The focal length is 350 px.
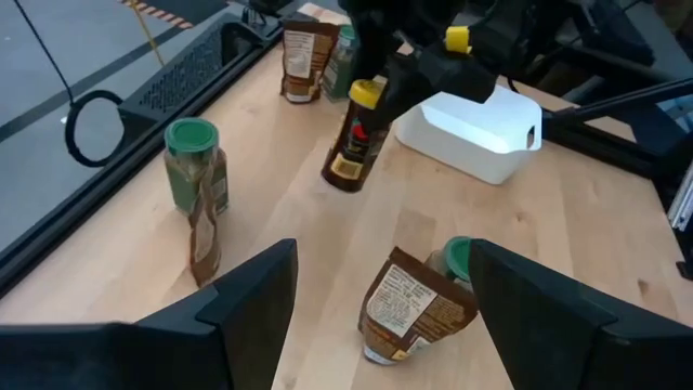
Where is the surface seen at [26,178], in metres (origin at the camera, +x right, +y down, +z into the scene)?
(-1.175, -0.076, 1.263)

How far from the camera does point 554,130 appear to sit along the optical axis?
620 millimetres

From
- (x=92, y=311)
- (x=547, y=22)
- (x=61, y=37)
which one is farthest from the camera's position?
(x=61, y=37)

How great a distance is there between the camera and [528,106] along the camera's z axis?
53.8 centimetres

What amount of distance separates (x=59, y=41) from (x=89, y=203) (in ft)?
6.82

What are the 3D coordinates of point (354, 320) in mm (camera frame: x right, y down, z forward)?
(5, 119, 344)

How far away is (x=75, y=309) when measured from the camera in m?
0.29

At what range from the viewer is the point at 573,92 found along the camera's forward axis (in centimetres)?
122.5

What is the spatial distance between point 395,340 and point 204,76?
0.92 m

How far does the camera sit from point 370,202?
0.45m

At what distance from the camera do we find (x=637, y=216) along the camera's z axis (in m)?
0.55

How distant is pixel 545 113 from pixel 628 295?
32.4cm

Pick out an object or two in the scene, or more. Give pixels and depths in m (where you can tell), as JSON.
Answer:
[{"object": "brown-orange packet", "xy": [412, 309], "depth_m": 0.277}, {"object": "green-lidded jar", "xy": [460, 260]}]

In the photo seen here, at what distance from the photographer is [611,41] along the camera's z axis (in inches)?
30.77

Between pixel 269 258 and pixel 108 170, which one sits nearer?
pixel 269 258

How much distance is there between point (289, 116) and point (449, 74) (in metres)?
0.33

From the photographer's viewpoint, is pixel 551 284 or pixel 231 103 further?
pixel 231 103

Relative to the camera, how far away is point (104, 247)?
334 mm
